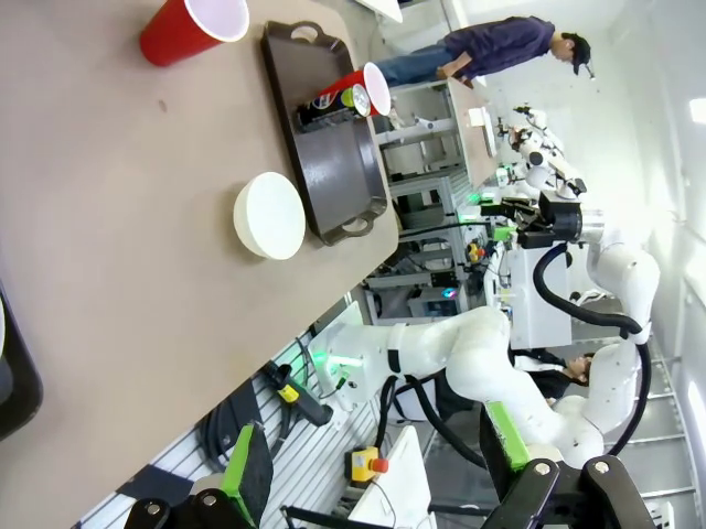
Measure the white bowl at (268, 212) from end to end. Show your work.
Real size ≈ 12.0 cm
Edge pixels: (251, 181), (289, 257)
Apparent size = √((289 - 251)² + (257 - 181)²) = 85 px
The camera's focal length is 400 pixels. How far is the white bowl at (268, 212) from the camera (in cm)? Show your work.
Distance = focal length × real size / apparent size = 400 × 12.0 / 85 = 56.5 cm
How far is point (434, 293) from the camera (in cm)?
286.3
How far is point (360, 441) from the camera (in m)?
1.080
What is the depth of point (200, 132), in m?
0.508
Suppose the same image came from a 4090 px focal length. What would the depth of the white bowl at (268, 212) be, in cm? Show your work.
Distance = focal length × real size / apparent size = 4090 × 12.0 / 85 = 577.4 cm
